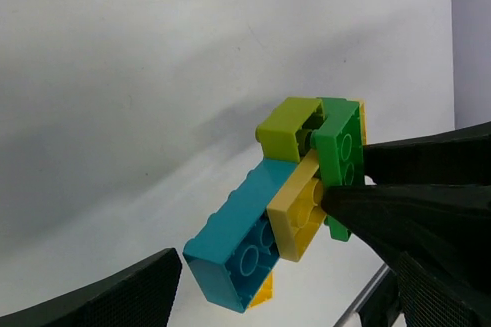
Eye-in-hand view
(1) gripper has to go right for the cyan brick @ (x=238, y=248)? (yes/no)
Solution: No
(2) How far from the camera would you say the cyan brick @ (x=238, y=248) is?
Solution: Measured from the camera, the cyan brick @ (x=238, y=248) is 0.147 m away.
